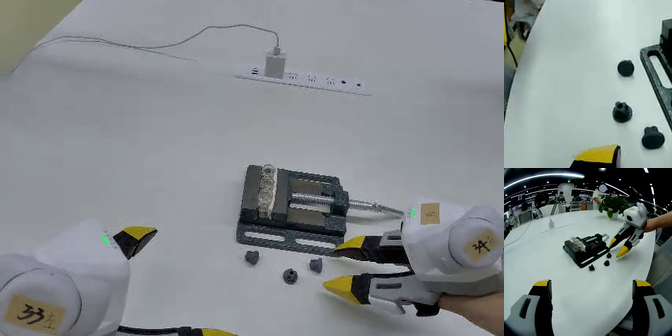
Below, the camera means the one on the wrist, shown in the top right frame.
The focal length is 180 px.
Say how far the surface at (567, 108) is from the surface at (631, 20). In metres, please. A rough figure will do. Close to 0.17 metres.
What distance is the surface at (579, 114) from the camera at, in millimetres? The camera is 175 millimetres from the surface at (579, 114).
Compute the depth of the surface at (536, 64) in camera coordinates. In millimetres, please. The surface at (536, 64) sits about 248 millimetres away.
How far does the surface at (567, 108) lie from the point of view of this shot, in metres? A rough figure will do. Somewhere near 0.18 metres.
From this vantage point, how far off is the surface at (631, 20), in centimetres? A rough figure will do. It's roughly 26 centimetres from the lens.
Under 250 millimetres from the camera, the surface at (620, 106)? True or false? True.
